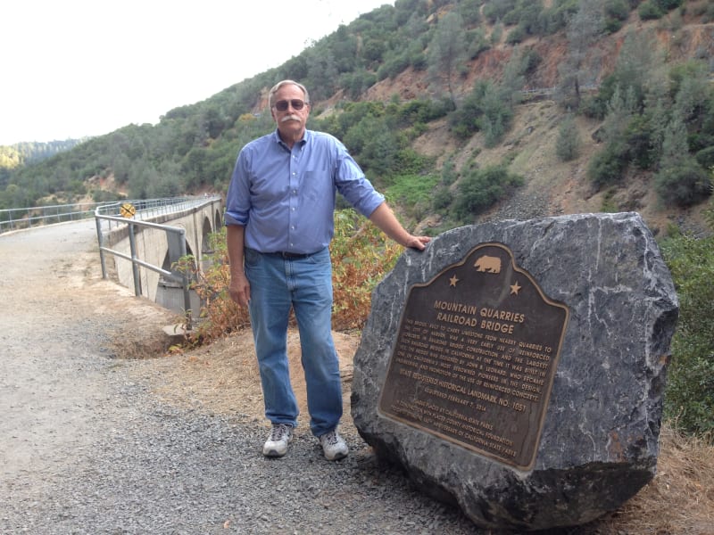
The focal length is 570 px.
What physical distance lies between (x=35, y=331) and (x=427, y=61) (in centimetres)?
6298

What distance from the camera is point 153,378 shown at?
4645 mm

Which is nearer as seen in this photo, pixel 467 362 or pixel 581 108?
pixel 467 362

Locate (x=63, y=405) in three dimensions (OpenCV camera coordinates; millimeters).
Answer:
(-2128, 1001, 4109)

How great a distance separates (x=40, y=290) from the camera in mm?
8898

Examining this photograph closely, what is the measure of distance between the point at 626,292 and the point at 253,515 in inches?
75.8

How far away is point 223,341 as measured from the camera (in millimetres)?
5410

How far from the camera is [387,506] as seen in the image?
2.71m

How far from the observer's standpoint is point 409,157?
173 feet

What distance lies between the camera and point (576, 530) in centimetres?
241

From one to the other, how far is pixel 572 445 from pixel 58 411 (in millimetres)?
3475

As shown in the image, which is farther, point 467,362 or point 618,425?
point 467,362

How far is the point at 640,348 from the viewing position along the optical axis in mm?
2082

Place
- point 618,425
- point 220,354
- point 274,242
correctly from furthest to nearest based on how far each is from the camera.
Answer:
1. point 220,354
2. point 274,242
3. point 618,425

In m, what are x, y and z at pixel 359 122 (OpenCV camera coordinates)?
(0.23, -14.75, 57.59)

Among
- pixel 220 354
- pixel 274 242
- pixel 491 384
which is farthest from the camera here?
pixel 220 354

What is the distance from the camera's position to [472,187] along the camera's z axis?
40156mm

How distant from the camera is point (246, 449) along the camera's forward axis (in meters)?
3.31

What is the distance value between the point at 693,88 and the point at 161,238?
3041 cm

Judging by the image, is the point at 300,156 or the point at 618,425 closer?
the point at 618,425

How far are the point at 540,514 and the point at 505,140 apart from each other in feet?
159

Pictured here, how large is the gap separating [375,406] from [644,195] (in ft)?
109

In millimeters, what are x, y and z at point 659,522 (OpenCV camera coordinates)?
(1258, 1065, 2357)
